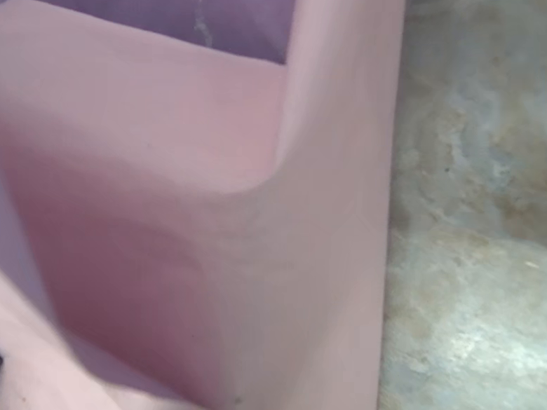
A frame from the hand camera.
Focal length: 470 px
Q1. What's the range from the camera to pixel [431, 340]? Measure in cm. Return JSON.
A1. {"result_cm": 14.0}

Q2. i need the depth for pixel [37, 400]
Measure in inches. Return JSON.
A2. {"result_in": 5.4}

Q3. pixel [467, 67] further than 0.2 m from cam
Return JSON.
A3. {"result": false}

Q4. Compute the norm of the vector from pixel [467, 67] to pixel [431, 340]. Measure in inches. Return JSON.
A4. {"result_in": 2.8}

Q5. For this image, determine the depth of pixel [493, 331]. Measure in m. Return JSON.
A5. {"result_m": 0.129}

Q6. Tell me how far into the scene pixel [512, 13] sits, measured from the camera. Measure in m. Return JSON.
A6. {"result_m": 0.107}

